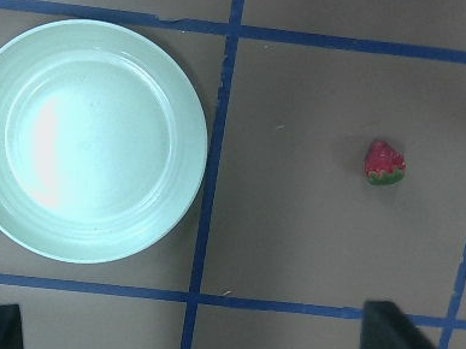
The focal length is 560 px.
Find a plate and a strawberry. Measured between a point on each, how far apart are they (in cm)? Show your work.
Plate: at (83, 134), depth ≈ 46.3 cm
Strawberry: at (385, 164), depth ≈ 45.2 cm
Difference in the image plane ≈ 24.5 cm
Depth difference = 46.3 - 45.2 = 1.1 cm
Distance = √(difference in the image plane² + depth difference²) = √(24.5² + 1.1²) = 24.5 cm
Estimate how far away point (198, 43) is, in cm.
45.3
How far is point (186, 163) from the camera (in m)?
0.46
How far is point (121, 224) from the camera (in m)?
0.48
